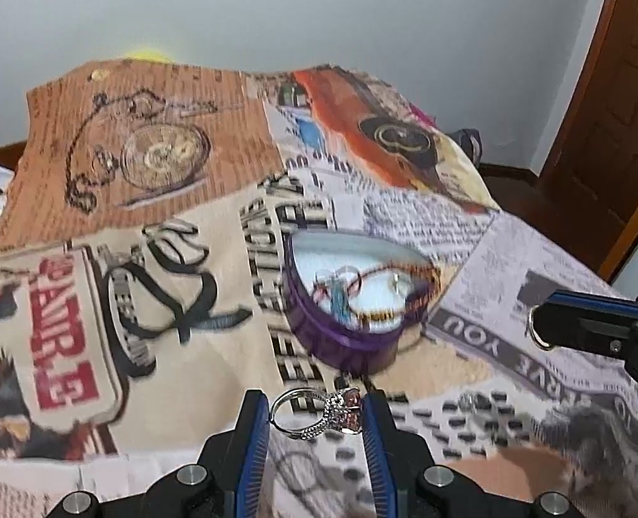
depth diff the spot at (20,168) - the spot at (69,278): 22.5 centimeters.
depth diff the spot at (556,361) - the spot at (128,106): -27.2 centimeters.
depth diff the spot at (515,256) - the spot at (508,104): -139.1 centimeters.
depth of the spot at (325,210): 32.2 centimeters.
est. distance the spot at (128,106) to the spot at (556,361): 61.2 centimeters.
